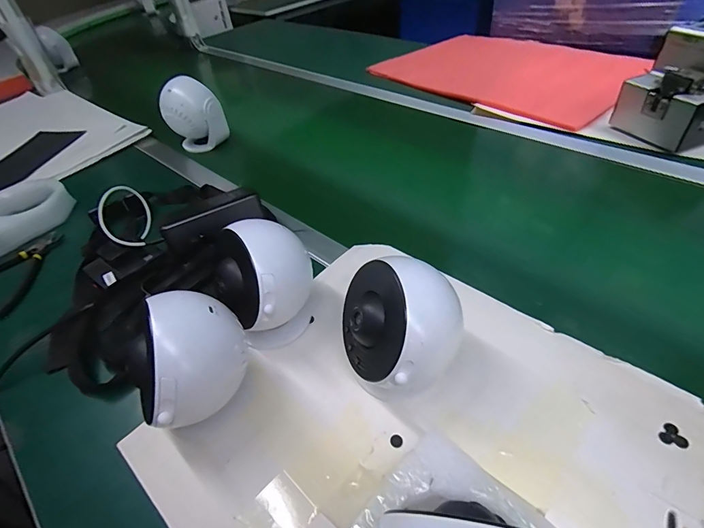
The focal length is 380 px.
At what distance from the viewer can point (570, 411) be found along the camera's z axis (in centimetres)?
32.6

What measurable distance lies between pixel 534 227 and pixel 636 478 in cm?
100.1

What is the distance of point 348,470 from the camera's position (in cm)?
30.9

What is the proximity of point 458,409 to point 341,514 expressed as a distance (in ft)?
0.416

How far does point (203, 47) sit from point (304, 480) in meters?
1.437

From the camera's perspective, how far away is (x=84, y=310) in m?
0.443

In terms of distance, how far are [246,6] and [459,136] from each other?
142.5 cm

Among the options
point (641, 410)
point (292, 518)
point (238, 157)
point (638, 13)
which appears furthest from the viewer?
point (638, 13)

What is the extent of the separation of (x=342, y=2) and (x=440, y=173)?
5.444ft

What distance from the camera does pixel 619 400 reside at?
0.327 m

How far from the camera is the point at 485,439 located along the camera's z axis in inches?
12.45

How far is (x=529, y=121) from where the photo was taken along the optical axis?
2.435 feet

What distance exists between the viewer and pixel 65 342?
1.400ft

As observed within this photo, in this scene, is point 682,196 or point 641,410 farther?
point 682,196

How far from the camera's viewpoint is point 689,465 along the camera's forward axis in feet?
0.957

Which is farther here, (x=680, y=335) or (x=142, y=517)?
(x=680, y=335)

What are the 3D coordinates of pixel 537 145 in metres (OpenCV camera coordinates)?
(0.535, -0.340, 1.104)

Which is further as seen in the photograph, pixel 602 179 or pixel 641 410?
pixel 602 179

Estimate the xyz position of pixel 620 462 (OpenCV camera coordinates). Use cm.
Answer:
(20.8, 15.4, 29.7)

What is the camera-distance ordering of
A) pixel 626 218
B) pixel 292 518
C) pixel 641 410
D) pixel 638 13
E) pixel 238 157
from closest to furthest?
pixel 292 518 < pixel 641 410 < pixel 238 157 < pixel 638 13 < pixel 626 218

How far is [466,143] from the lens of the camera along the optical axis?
111.5cm

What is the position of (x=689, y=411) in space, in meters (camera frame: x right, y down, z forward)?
(0.278, 0.121, 0.315)

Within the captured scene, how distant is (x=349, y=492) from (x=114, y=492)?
0.709 ft
